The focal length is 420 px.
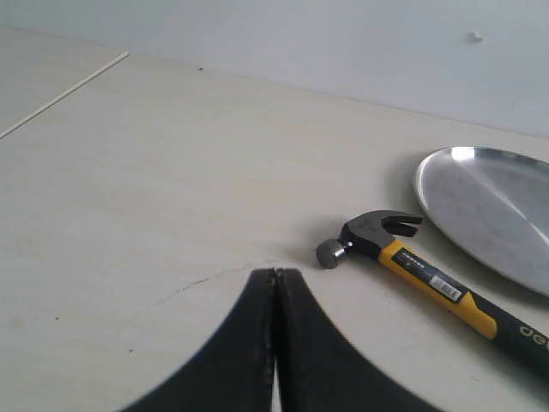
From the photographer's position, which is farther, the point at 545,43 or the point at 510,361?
the point at 545,43

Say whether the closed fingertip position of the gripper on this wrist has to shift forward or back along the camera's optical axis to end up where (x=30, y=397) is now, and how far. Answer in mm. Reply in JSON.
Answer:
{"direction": "forward", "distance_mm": 133}

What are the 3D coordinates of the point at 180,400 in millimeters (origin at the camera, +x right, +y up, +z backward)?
(-13, -30, -59)

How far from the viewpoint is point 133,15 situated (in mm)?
682

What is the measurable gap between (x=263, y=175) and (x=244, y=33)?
0.30 metres

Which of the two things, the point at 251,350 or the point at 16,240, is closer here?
the point at 251,350

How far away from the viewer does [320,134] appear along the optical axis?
0.57m

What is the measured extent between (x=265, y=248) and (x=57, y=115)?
0.34 meters

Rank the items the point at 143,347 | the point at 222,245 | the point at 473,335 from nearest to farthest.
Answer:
the point at 143,347 → the point at 473,335 → the point at 222,245

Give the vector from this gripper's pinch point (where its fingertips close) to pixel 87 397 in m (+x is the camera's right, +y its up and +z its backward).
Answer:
(-0.113, -0.095, -0.136)

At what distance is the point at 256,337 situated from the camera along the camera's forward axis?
3.14 inches

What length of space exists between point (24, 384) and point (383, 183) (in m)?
0.38

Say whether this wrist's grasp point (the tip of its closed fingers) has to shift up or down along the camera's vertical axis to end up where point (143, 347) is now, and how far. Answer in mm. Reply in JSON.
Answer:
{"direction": "down", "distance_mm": 76}

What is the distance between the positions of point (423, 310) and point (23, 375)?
0.932 ft

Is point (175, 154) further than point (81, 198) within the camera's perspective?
Yes

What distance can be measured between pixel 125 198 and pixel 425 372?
29.9cm

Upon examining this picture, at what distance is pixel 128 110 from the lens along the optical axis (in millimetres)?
564

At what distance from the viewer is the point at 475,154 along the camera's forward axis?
545 millimetres

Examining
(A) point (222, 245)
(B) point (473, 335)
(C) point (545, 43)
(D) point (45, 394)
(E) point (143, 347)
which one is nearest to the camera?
(D) point (45, 394)

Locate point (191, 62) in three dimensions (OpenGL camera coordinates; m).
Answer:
(-0.135, 0.208, -0.706)

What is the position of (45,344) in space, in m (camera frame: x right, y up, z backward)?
(-0.150, -0.104, -0.281)

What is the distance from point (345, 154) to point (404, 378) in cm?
29.5

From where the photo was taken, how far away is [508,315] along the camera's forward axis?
315 mm

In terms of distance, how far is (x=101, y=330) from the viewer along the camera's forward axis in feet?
0.96

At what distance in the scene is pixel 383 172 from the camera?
50.1 centimetres

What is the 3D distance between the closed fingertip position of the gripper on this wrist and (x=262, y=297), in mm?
25

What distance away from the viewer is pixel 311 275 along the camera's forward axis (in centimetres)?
35.6
